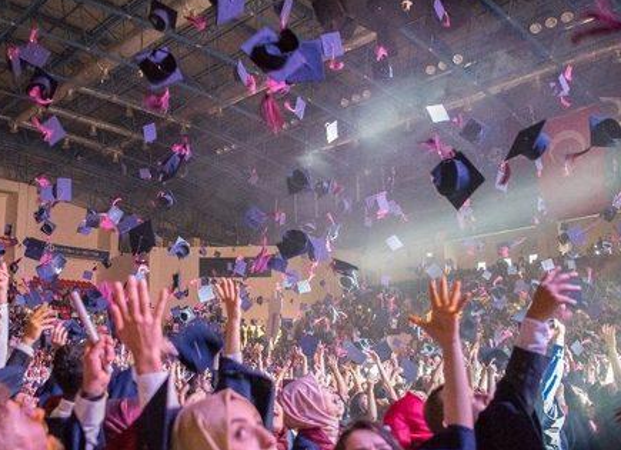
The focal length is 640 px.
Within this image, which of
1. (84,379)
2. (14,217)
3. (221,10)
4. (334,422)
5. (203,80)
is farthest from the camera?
(14,217)

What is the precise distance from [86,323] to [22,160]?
20.7 metres

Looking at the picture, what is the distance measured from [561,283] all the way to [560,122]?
14248mm

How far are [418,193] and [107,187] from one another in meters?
10.9

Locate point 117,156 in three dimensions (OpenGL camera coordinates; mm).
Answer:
(-5871, 2090, -19198)

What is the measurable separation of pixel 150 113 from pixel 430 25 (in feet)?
39.6

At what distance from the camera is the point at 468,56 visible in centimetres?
1426

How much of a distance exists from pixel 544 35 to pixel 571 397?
10.8 m

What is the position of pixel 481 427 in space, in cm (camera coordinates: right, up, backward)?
(48, -57, -184)

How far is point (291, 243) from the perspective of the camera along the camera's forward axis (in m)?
6.65

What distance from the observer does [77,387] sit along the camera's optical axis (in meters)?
2.72

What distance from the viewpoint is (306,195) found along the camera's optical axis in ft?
74.8

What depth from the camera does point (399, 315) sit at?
56.4 feet

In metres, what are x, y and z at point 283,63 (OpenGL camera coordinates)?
(-0.22, 1.25, -5.01)

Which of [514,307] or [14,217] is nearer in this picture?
[514,307]

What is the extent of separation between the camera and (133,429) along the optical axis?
1483 mm

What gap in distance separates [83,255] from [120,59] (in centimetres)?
1102

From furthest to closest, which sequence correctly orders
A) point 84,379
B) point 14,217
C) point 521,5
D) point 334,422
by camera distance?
point 14,217 → point 521,5 → point 334,422 → point 84,379

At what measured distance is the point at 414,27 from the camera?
1240 centimetres

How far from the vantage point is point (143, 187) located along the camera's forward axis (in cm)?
2291

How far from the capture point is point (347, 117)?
16975mm

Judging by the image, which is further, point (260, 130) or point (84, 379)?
point (260, 130)
